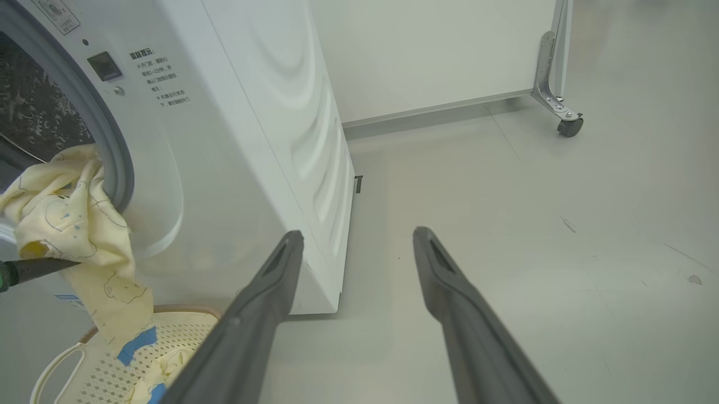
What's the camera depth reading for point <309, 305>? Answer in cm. approx. 48.4 centimetres
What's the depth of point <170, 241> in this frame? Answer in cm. approx. 37.2 centimetres
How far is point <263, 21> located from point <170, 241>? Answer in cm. approx. 30.8 centimetres
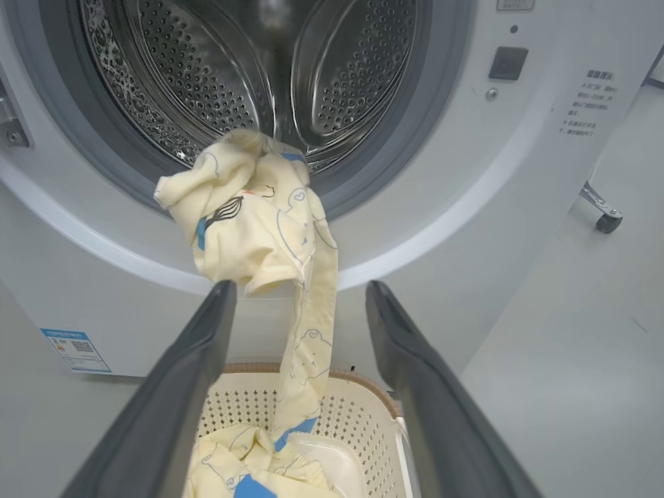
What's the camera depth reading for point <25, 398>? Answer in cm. approx. 45.7 centimetres
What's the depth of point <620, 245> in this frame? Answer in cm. approx. 91.0 centimetres
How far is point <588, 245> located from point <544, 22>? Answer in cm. approx. 84.1 centimetres
